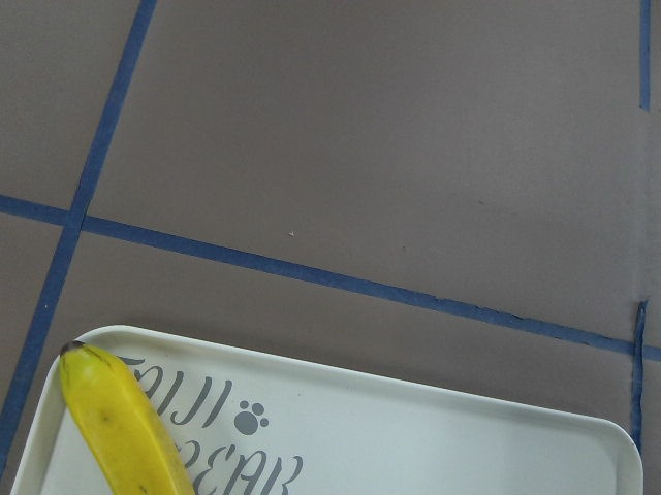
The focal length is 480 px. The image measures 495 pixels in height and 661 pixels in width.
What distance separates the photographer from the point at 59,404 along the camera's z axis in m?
0.26

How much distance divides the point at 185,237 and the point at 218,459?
0.13m

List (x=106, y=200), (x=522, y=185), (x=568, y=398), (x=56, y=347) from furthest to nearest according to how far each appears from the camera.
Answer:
(x=522, y=185) > (x=568, y=398) > (x=106, y=200) > (x=56, y=347)

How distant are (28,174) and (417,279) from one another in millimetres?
252

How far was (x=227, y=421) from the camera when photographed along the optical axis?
0.28 meters

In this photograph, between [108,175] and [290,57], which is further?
[290,57]

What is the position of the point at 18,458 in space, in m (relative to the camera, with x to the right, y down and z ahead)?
(-0.167, 0.111, 0.254)

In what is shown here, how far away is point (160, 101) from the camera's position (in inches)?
12.28

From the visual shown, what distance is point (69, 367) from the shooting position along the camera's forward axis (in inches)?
9.44

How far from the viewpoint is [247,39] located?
33.5 cm

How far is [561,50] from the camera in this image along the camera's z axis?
0.40 meters

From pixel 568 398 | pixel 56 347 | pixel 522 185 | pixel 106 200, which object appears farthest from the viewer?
pixel 522 185

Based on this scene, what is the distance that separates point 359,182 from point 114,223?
0.526 feet

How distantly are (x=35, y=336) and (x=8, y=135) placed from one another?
12.2 cm

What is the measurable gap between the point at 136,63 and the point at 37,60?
0.06 metres

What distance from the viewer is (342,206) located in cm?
32.7

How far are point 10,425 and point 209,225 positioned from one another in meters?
0.15

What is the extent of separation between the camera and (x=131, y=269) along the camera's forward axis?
0.29 m

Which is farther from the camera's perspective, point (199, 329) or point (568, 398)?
point (568, 398)

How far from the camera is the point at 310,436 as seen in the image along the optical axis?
290 mm

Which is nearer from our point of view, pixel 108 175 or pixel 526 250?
pixel 108 175

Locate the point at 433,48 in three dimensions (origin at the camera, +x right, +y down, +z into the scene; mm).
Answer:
(79, -156, 371)

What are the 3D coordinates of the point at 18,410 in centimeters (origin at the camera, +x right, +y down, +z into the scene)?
(-17.0, 8.7, 25.9)
